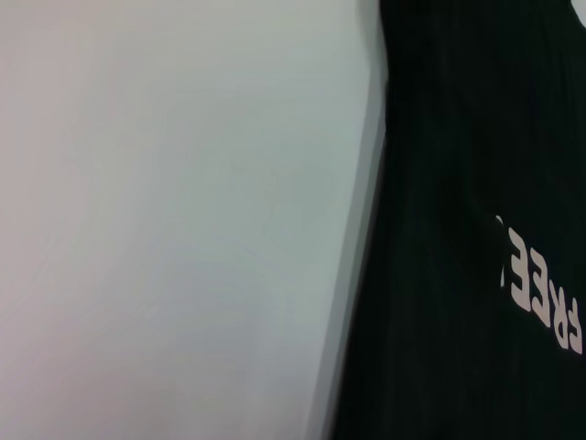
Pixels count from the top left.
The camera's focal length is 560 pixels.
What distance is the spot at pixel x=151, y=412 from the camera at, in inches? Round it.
In camera coordinates, the spot at pixel x=151, y=412 has a depth of 6 in.
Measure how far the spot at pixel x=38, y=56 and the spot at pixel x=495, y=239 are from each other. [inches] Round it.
A straight line from the spot at pixel x=38, y=56 to the spot at pixel x=495, y=239 would be 11 in long.
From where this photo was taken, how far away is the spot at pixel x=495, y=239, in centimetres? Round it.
Seen from the camera, the spot at pixel x=495, y=239 lies at a depth of 35 cm.
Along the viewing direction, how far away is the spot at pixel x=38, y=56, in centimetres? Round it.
The distance from the camera to the spot at pixel x=38, y=56 is 15 cm.
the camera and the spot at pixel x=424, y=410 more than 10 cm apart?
Yes
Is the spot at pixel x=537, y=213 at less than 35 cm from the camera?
No
